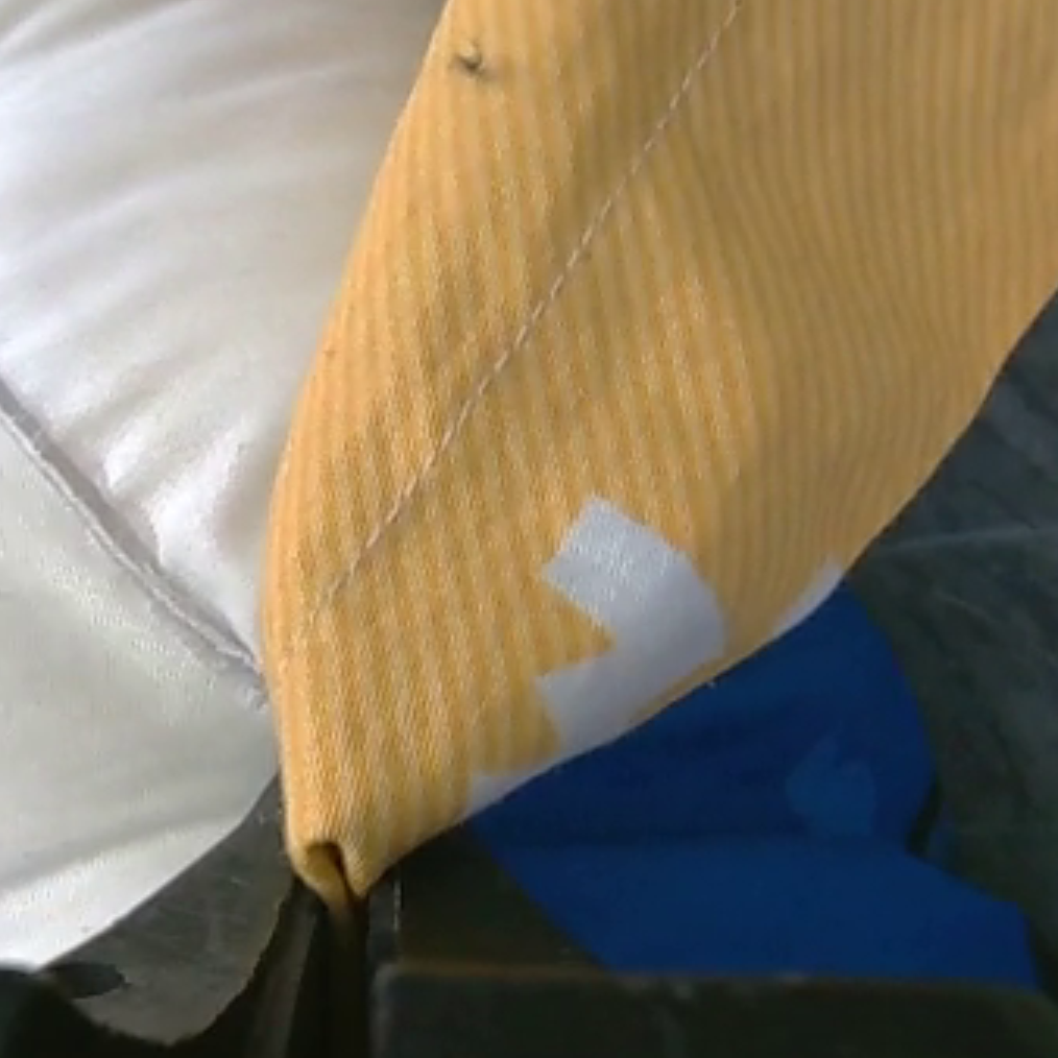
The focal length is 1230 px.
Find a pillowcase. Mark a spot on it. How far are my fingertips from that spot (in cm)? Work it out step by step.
Where the fingertips would meet: pixel (372, 747), depth ~ 14.9 cm
Pillowcase: pixel (705, 261), depth ~ 11.2 cm
Ahead = object depth - fingertip depth = 11.2 - 14.9 = -3.7 cm
Right of the fingertips ~ 3.2 cm
Down from the fingertips ~ -4.9 cm
Straight-line distance = sqrt(ahead**2 + right**2 + down**2) = sqrt((-3.7)**2 + 3.2**2 + (-4.9)**2) = 6.9 cm
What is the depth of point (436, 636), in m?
0.105
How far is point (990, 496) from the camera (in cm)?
28.8
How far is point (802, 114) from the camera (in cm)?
11.7
